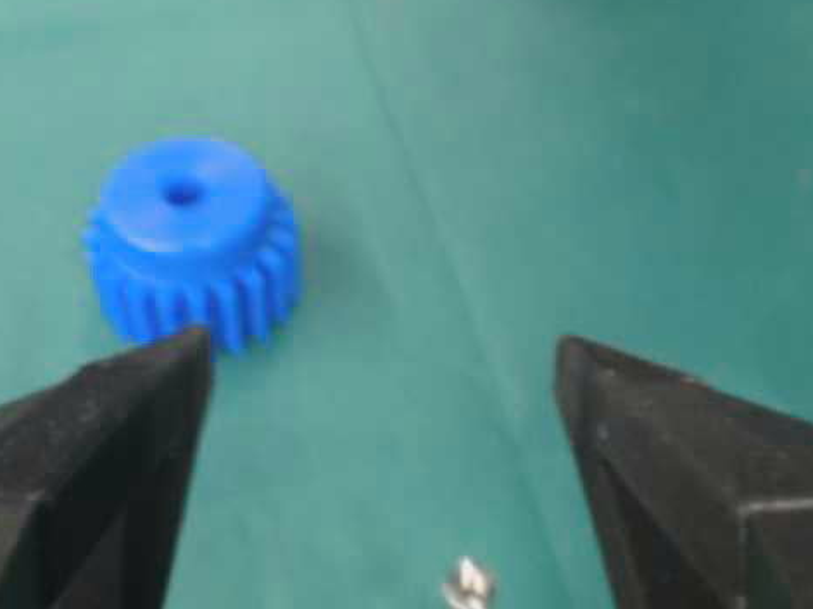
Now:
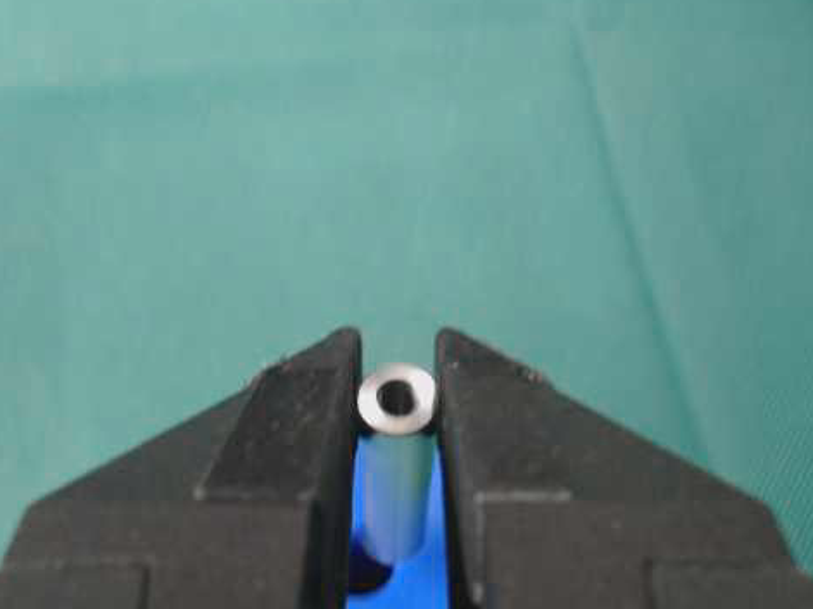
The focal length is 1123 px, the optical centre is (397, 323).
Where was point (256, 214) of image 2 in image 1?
[125, 93]
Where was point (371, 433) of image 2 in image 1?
moved
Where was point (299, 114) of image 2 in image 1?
[154, 39]
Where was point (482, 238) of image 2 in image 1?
[278, 98]
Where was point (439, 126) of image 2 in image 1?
[249, 41]
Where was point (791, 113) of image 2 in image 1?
[485, 22]
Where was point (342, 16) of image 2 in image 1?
out of view
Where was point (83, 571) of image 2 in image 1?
on the gripper
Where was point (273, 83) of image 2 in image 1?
[136, 23]
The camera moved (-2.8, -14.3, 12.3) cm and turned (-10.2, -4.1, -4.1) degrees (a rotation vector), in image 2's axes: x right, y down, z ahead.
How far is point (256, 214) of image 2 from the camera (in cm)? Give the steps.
Same point in image 1: (125, 93)
Lens distortion: small
Corrected for the turn = (125, 93) rotated by (10.2, 4.1, 4.1) degrees = (221, -138)
Disparity in y = -138 - 214 = -352 px
Pixels from centre = -138 - 323 = -461 px
Depth = (focal length * move down - pixels from centre * move ahead) / disparity = (1123 * (-14.3) - (-461) * 12.3) / (-352) = (-16058.9 - (-5670.3)) / (-352) = -10388.6 / (-352) = 29.5 cm
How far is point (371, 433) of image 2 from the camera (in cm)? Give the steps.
Same point in image 1: it moved, so can't triangulate
Depth by eye: about 14.1 cm
